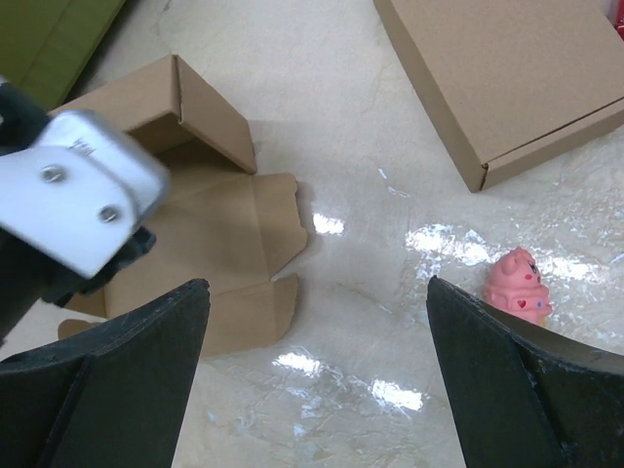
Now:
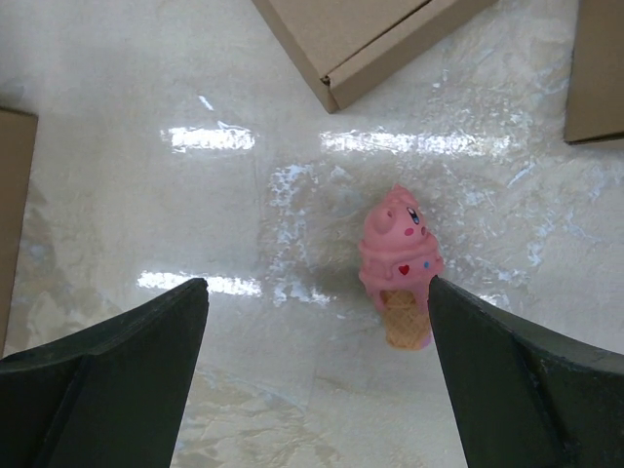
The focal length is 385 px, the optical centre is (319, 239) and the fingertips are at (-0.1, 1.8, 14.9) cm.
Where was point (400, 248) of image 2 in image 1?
[520, 287]
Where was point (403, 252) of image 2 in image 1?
[522, 290]
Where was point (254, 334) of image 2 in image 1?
[383, 347]
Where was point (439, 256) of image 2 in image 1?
[548, 304]
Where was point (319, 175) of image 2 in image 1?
[456, 233]
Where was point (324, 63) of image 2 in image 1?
[485, 156]
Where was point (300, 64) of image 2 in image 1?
[459, 157]
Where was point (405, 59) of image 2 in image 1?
[535, 163]
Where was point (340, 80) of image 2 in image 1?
[495, 167]
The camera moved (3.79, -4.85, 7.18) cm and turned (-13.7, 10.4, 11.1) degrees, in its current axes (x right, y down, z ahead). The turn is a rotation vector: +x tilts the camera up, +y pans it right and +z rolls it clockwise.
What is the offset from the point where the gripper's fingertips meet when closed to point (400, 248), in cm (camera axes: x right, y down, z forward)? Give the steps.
In image 1: (520, 287)
Lens distortion: small
Without the rotation = (520, 287) rotated by (13.7, -10.4, -11.1) degrees = (436, 164)
Shift in y = 164 - 248 = -84 px
Pixels from centre = 164 - 239 = -75 px
Depth = (focal length × move down - pixels from centre × move ahead) / shift = (385 × (-4.85) - (-75) × 7.18) / (-84) = (-1867.25 - (-538.5)) / (-84) = -1328.75 / (-84) = 15.8 cm
Right of the camera = (x - centre x) × depth / focal length = (400 - 319) × 15.8 / 385 = 3.3 cm
Down from the camera = (y - centre y) × depth / focal length = (248 - 239) × 15.8 / 385 = 0.4 cm
From the fingertips = (right, down, depth) - fingertips = (3.3, 0.4, 15.8) - (-0.1, 1.8, 14.9) = (3.4, -1.4, 0.9) cm
Between the fingers? no
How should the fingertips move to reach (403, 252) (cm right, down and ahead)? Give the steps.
In image 1: (522, 290)
Lens distortion: small
Without the rotation = (522, 290) rotated by (13.7, -10.4, -11.1) degrees = (438, 166)
Shift in y = 166 - 252 = -86 px
Pixels from centre = 166 - 239 = -73 px
Depth = (focal length × move down - pixels from centre × move ahead) / shift = (385 × (-4.85) - (-73) × 7.18) / (-86) = (-1867.25 - (-524.14)) / (-86) = -1343.11 / (-86) = 15.6 cm
Right of the camera = (x - centre x) × depth / focal length = (403 - 319) × 15.6 / 385 = 3.4 cm
Down from the camera = (y - centre y) × depth / focal length = (252 - 239) × 15.6 / 385 = 0.5 cm
From the fingertips = (right, down, depth) - fingertips = (3.4, 0.5, 15.6) - (-0.1, 1.8, 14.9) = (3.5, -1.3, 0.7) cm
Between the fingers? maybe
